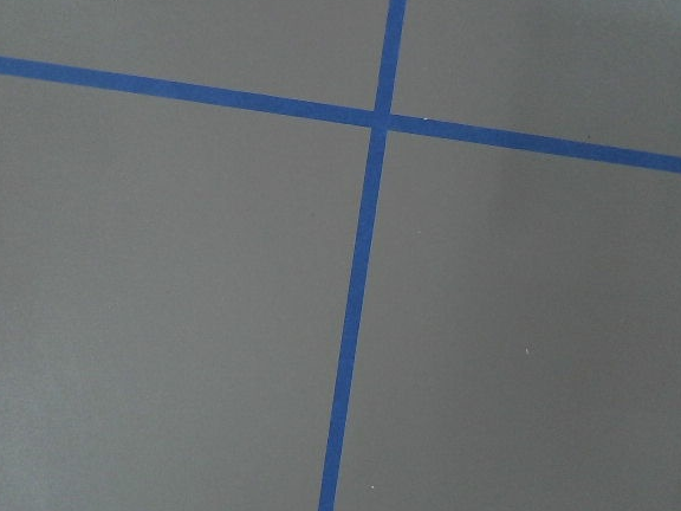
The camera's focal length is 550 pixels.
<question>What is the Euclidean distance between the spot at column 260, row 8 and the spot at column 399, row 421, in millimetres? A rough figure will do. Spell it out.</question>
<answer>two hundred seventy-two millimetres</answer>
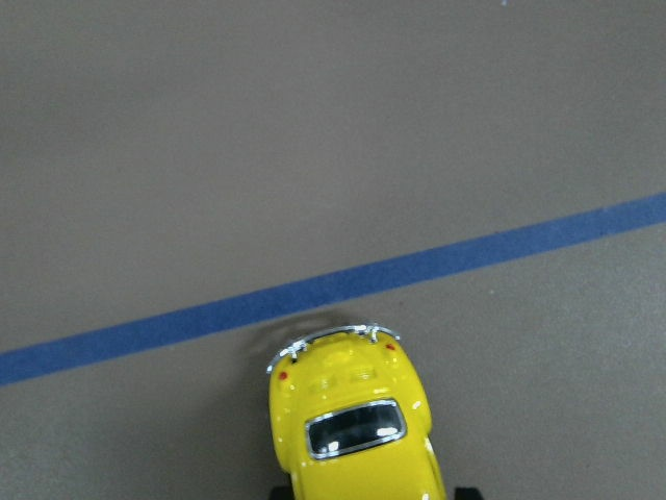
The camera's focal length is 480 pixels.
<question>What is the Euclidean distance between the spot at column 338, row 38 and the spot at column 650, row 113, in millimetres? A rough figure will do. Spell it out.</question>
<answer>one hundred twenty millimetres</answer>
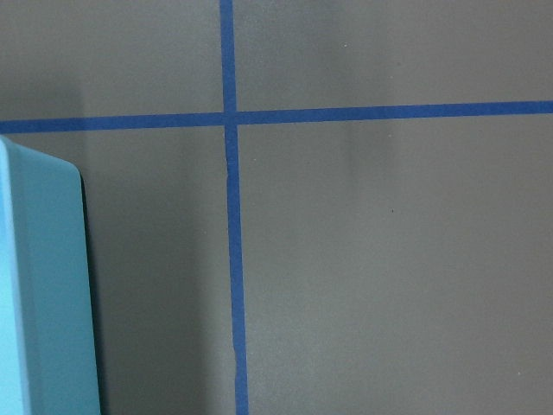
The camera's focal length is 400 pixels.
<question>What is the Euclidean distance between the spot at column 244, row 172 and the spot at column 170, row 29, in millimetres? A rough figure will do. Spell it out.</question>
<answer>one hundred twenty-five millimetres</answer>
